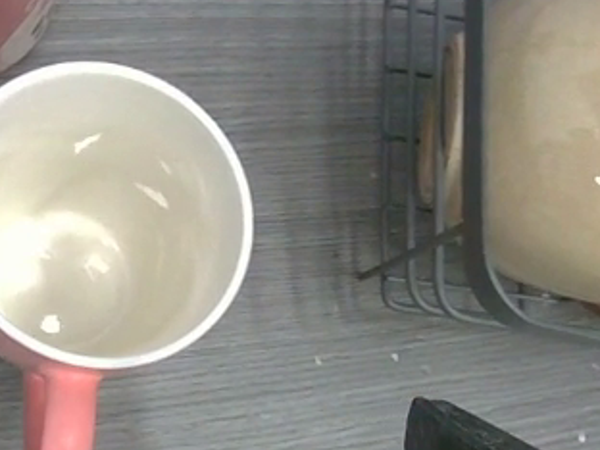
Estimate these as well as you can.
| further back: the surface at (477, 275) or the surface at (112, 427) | the surface at (112, 427) |
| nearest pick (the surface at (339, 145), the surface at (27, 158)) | the surface at (27, 158) |
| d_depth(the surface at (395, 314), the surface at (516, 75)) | 8.4 cm |
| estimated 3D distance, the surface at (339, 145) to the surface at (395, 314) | 7.6 cm |
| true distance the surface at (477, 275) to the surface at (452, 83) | 7.3 cm |
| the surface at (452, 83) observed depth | 28.3 cm |
